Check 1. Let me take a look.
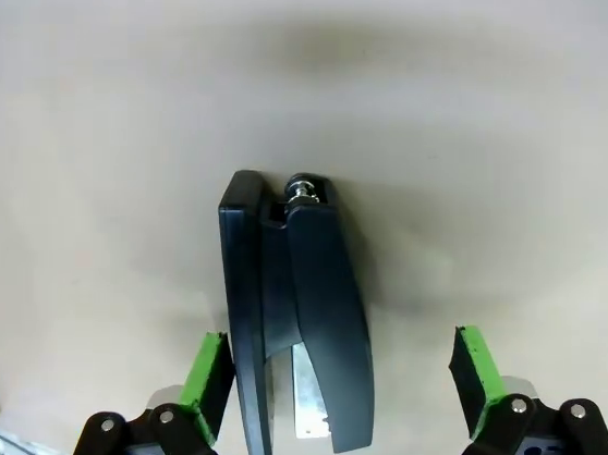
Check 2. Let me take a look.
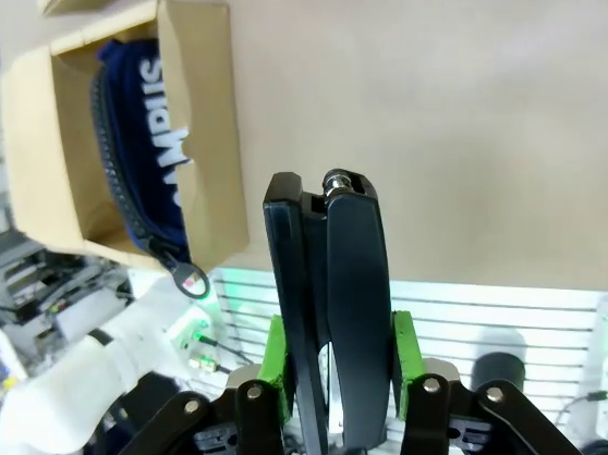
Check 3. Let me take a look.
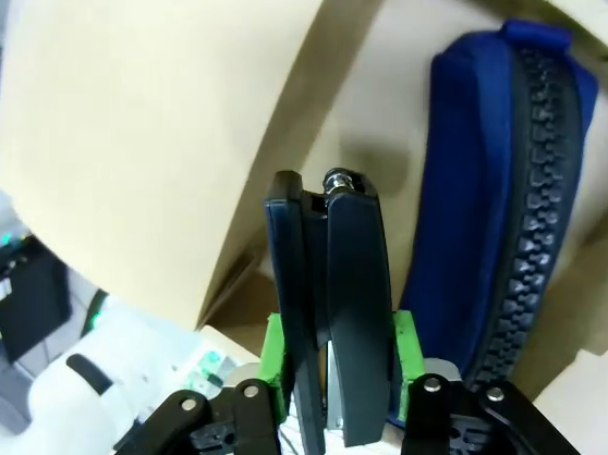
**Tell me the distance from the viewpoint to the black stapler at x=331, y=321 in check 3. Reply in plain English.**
Relative to the camera, the black stapler at x=331, y=321 in check 3 sits at a depth of 12.0cm.

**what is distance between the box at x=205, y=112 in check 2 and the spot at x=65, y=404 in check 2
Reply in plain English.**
The segment joining the box at x=205, y=112 in check 2 and the spot at x=65, y=404 in check 2 has a length of 42.9cm.

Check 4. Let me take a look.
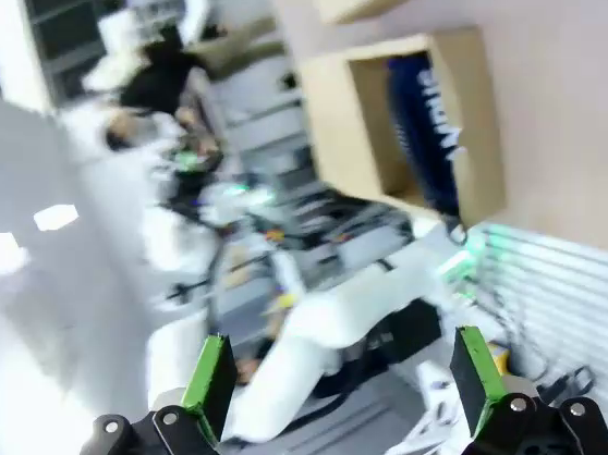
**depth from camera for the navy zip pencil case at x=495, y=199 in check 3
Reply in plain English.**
The distance between the camera and the navy zip pencil case at x=495, y=199 in check 3 comes out to 13.7cm.

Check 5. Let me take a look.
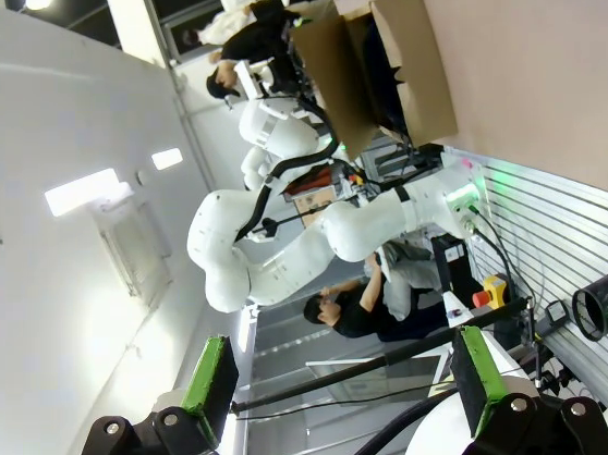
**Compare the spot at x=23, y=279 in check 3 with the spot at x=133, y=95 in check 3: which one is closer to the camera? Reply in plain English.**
Comparing how far the spot at x=23, y=279 in check 3 and the spot at x=133, y=95 in check 3 are from the camera, the nearer is the spot at x=133, y=95 in check 3.

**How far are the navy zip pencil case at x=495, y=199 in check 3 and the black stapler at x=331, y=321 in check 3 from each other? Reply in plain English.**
As the crow flies, the navy zip pencil case at x=495, y=199 in check 3 to the black stapler at x=331, y=321 in check 3 is 7.7cm.

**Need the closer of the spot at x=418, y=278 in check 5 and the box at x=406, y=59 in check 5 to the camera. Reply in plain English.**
When the spot at x=418, y=278 in check 5 and the box at x=406, y=59 in check 5 are compared by distance to the camera, the closer is the box at x=406, y=59 in check 5.

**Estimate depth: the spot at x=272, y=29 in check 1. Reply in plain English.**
The depth of the spot at x=272, y=29 in check 1 is 10.9cm.

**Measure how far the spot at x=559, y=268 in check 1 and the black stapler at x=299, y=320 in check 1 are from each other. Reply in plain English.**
From the spot at x=559, y=268 in check 1 to the black stapler at x=299, y=320 in check 1 it is 11.0cm.

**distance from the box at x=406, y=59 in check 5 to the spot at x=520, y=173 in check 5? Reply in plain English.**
Measured in 3D, the distance from the box at x=406, y=59 in check 5 to the spot at x=520, y=173 in check 5 is 34.0cm.

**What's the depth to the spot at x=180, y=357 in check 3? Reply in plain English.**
The distance between the camera and the spot at x=180, y=357 in check 3 comes out to 45.2cm.

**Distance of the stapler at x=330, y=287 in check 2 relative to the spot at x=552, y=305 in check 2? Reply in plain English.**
The 3D distance between the spot at x=552, y=305 in check 2 and the stapler at x=330, y=287 in check 2 comes to 43.2cm.

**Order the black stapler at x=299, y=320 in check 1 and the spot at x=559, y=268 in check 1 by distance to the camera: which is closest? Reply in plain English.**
The black stapler at x=299, y=320 in check 1 and the spot at x=559, y=268 in check 1 differ in depth, and the closer of them is the black stapler at x=299, y=320 in check 1.

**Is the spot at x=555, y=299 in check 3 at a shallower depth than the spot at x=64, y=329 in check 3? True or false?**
True

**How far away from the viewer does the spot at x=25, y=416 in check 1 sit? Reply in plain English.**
The distance from the camera to the spot at x=25, y=416 in check 1 is 19.5cm.

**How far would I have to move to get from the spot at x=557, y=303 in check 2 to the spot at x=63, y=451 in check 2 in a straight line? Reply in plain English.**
The segment joining the spot at x=557, y=303 in check 2 and the spot at x=63, y=451 in check 2 has a length of 66.3cm.

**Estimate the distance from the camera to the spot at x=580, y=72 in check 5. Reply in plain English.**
Seen from the camera, the spot at x=580, y=72 in check 5 lies at a depth of 27.7cm.

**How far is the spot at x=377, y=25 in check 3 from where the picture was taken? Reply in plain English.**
The camera sees the spot at x=377, y=25 in check 3 at a depth of 20.5cm.

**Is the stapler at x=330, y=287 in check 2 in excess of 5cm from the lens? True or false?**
True

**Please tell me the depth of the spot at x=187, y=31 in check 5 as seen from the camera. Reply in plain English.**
From the look of it, the spot at x=187, y=31 in check 5 is 549.1cm from the camera.

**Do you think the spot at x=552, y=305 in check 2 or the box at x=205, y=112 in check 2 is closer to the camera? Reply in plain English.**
Looking at the spot at x=552, y=305 in check 2 and the box at x=205, y=112 in check 2, the camera sits closer to the box at x=205, y=112 in check 2.

